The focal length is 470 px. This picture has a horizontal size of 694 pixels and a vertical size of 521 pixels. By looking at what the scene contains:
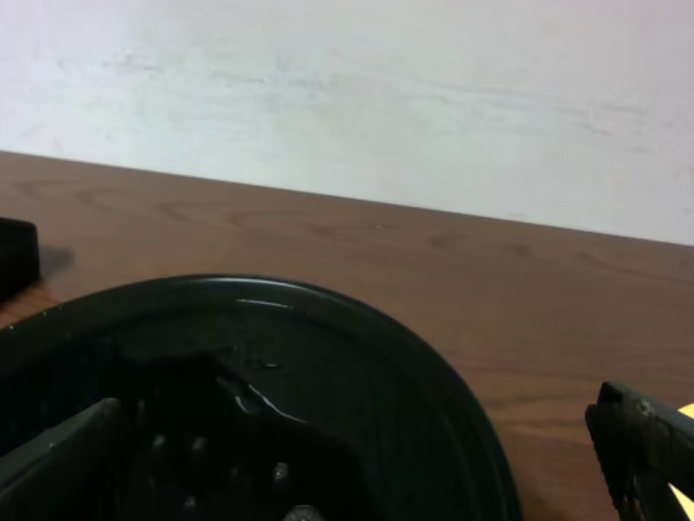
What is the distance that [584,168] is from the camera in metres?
0.568

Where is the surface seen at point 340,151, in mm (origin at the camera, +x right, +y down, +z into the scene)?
(-8, -141, 605)

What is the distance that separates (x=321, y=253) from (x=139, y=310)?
0.191 m

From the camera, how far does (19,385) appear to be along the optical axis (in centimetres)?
30.8

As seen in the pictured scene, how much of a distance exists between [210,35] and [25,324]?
394mm

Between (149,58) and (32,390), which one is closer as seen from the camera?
(32,390)

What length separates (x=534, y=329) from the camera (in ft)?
1.354

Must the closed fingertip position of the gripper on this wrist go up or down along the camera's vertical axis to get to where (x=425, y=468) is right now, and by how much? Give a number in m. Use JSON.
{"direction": "down", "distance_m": 0.089}

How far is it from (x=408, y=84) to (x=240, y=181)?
0.260 metres

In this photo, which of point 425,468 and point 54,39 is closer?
point 425,468

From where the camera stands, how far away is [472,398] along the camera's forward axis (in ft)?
1.019

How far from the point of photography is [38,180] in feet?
2.014

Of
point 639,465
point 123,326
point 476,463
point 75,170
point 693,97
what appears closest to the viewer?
point 639,465

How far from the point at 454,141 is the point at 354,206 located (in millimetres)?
149

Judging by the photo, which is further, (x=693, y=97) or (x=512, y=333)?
(x=693, y=97)

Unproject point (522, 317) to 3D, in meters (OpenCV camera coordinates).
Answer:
(0.160, 0.052, 0.427)

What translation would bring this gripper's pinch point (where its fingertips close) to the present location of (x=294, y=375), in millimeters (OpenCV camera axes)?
(-38, 48, 242)

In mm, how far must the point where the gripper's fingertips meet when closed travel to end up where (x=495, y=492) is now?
206

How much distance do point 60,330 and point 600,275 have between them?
514 millimetres

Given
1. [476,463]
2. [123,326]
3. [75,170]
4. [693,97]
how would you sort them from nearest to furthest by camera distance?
[476,463], [123,326], [693,97], [75,170]

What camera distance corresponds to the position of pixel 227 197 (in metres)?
0.607

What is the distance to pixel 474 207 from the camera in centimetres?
61.4

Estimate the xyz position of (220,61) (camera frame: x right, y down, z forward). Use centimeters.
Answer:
(-15.5, -24.5, 57.5)

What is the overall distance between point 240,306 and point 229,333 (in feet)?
0.105

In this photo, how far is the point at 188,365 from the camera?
33.8cm

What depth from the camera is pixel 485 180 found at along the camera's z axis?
595 millimetres

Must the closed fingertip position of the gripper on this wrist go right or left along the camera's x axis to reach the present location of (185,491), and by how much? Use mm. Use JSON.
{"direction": "left", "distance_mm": 88}
